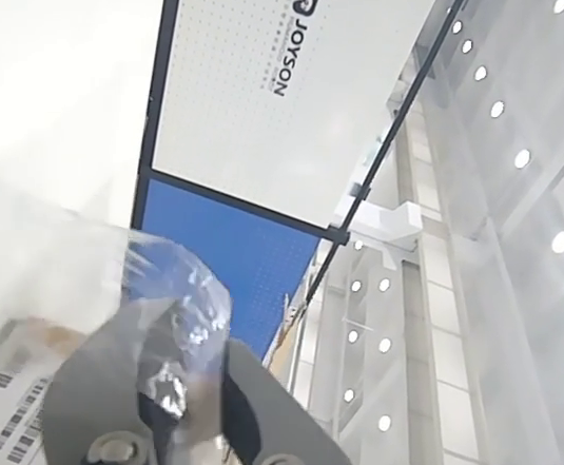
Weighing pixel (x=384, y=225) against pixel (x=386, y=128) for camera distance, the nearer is pixel (x=386, y=128).
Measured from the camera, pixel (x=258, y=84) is 2.32 metres away.
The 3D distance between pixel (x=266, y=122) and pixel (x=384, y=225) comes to 6.32 metres.
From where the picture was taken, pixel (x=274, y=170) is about 2.49 metres away.
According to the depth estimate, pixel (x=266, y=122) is 2.39 metres from the camera.
